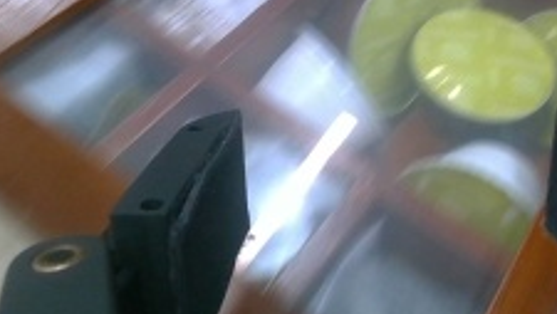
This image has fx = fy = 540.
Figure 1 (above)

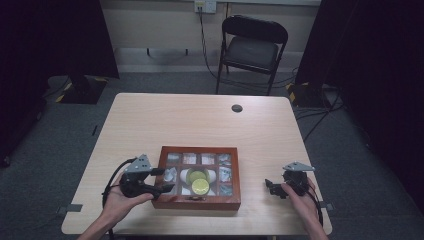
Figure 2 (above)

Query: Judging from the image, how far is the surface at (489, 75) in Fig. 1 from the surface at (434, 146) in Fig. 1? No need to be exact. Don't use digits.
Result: Four centimetres
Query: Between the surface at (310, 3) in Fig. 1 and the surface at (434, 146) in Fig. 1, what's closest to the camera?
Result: The surface at (434, 146) in Fig. 1
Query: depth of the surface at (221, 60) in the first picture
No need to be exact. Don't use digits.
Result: Eighteen centimetres
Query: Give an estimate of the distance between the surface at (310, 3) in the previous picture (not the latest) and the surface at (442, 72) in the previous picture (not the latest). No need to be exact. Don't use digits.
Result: Six centimetres
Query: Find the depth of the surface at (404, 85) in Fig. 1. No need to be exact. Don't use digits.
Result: Eighteen centimetres
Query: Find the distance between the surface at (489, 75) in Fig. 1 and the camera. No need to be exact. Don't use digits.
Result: Eighteen centimetres
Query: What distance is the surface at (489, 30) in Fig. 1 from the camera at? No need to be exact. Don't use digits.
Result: Nineteen centimetres
